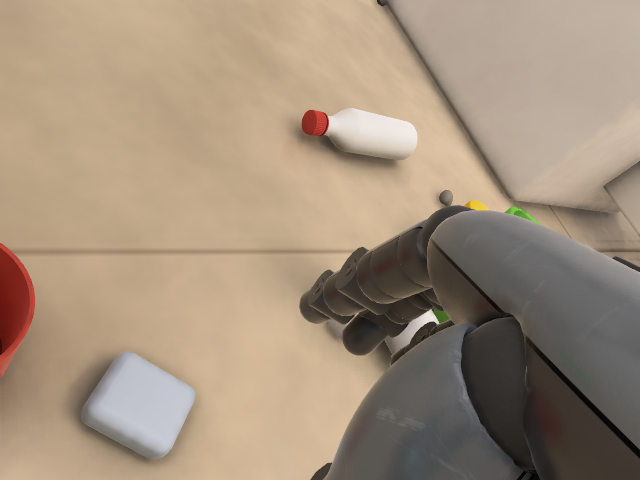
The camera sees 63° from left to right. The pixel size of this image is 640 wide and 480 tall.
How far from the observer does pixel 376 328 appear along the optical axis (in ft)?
0.69

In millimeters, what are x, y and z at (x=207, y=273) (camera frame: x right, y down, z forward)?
(-97, 29, 447)

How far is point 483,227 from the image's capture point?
112 mm

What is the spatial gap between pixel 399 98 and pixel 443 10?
266mm

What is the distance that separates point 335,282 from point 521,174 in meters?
0.81

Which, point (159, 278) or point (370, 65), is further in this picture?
point (370, 65)

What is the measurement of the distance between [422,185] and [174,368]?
499mm

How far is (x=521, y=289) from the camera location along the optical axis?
0.09 metres

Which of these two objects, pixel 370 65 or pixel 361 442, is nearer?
pixel 361 442

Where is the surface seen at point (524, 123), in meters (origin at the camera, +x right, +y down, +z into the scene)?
(0.355, -0.202, 0.902)

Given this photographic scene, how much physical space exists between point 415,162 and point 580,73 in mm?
310

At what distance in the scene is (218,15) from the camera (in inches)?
27.72

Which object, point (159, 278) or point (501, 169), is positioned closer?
point (159, 278)

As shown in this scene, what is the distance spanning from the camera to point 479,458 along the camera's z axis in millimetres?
79

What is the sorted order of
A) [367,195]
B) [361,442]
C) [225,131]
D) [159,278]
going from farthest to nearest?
1. [367,195]
2. [225,131]
3. [159,278]
4. [361,442]

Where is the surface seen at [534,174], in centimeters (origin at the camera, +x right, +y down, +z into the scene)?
(36.6, -11.2, 88.7)

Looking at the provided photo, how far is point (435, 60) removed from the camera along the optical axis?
3.421ft

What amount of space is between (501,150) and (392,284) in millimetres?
853

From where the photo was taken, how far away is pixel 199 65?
613 millimetres

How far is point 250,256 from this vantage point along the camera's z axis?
48.8 cm

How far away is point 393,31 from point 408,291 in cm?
104.0

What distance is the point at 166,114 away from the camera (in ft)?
1.74

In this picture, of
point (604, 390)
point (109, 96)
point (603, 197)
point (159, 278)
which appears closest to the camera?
point (604, 390)
